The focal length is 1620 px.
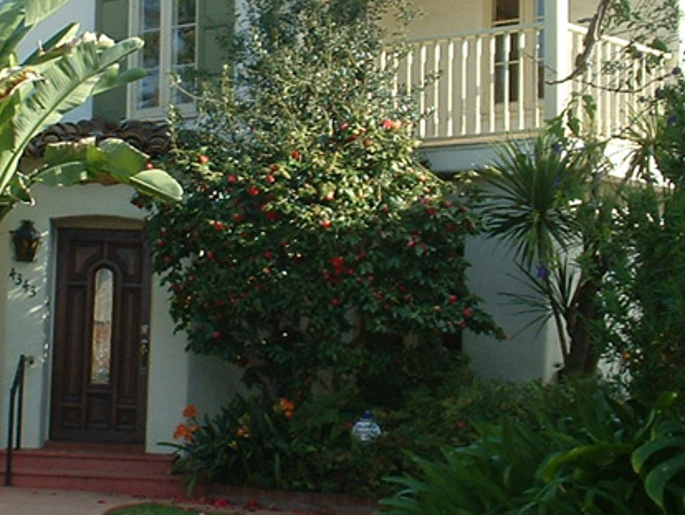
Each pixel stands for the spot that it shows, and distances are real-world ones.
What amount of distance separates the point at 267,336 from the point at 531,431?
7.88m

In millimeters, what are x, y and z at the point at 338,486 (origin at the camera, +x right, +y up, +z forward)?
(-45, -2062, 14805)

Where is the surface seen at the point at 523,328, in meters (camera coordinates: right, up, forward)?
(1.77, -0.69, 16.19)

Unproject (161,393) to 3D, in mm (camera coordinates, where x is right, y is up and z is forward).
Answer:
(-1854, -1389, 16535)

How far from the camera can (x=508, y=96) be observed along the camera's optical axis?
56.6 ft

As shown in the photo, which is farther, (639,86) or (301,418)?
(301,418)

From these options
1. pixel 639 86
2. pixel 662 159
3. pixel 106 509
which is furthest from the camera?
pixel 106 509

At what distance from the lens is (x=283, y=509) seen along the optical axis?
1484cm

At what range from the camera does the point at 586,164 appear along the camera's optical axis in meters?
9.10

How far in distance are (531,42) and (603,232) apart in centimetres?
1051

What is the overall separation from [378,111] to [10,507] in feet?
16.6

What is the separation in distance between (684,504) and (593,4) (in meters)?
13.0

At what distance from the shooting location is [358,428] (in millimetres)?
14610

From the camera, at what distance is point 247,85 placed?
54.1ft

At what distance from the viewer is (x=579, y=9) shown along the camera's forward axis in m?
18.6

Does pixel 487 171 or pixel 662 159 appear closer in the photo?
pixel 662 159

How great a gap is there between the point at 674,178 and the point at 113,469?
1037 cm

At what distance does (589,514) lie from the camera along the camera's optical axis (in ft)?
21.6

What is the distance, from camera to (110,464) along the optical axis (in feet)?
53.1

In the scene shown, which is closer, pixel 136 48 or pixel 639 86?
pixel 639 86

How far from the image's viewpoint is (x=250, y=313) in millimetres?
15191

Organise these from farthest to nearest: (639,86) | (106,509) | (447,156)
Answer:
(447,156)
(106,509)
(639,86)

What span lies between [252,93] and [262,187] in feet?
4.84
